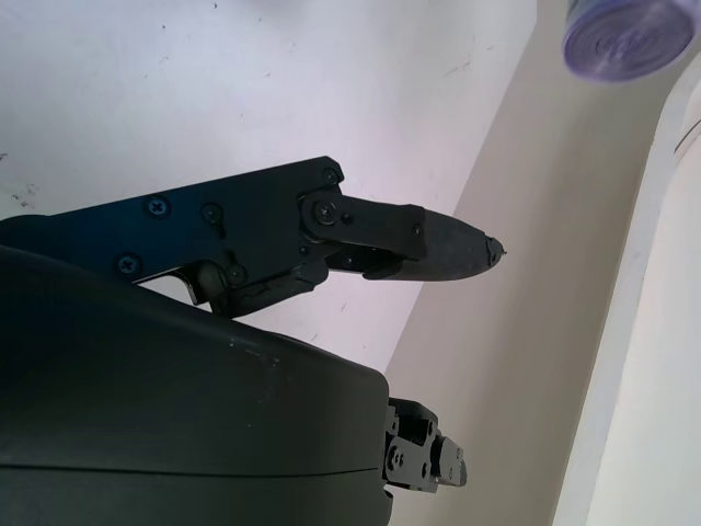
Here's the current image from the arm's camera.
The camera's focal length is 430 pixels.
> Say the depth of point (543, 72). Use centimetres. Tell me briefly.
The estimated depth of point (543, 72) from the camera is 80 cm.
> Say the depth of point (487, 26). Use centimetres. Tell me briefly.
The estimated depth of point (487, 26) from the camera is 64 cm.
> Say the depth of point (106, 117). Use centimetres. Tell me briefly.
The estimated depth of point (106, 117) from the camera is 23 cm.
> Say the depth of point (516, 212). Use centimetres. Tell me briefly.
The estimated depth of point (516, 212) from the camera is 76 cm.
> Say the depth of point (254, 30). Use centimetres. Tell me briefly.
The estimated depth of point (254, 30) from the camera is 29 cm.
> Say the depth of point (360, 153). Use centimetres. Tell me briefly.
The estimated depth of point (360, 153) from the camera is 44 cm.
